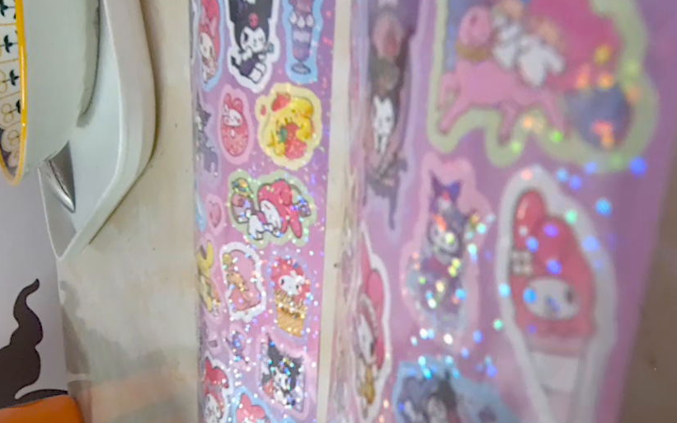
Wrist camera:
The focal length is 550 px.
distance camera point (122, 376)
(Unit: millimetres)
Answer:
About 331 millimetres.
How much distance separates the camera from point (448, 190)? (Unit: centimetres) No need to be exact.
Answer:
About 7 centimetres.
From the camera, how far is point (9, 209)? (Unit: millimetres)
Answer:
About 533 millimetres.
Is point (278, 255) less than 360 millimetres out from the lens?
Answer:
Yes.
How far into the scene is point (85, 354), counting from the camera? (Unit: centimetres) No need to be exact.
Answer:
About 42 centimetres.
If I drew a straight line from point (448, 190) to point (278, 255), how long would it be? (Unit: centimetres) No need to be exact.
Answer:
About 8 centimetres.
